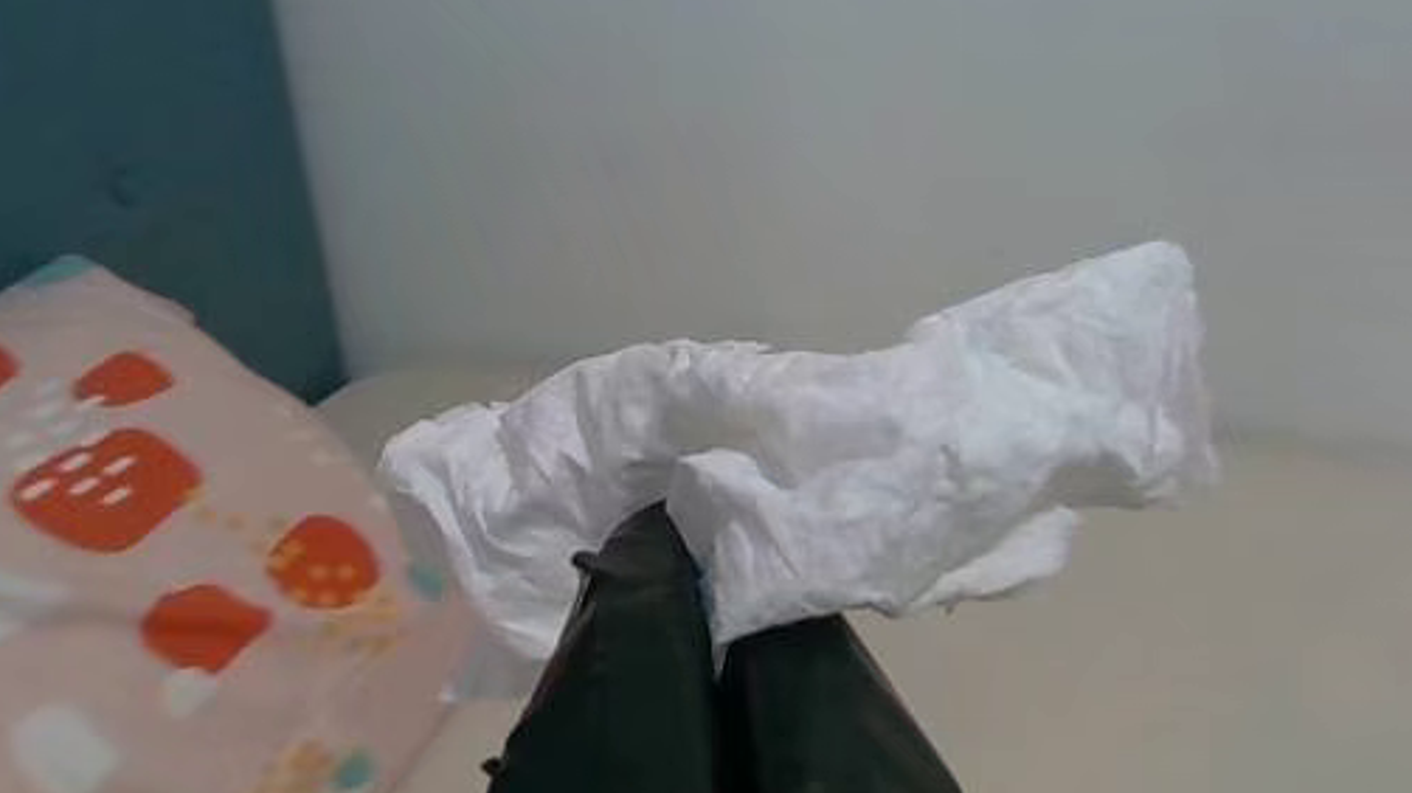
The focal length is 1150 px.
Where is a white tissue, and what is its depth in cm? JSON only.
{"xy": [918, 476], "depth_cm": 8.1}
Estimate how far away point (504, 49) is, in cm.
91.2
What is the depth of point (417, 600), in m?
0.665
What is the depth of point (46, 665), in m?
0.512
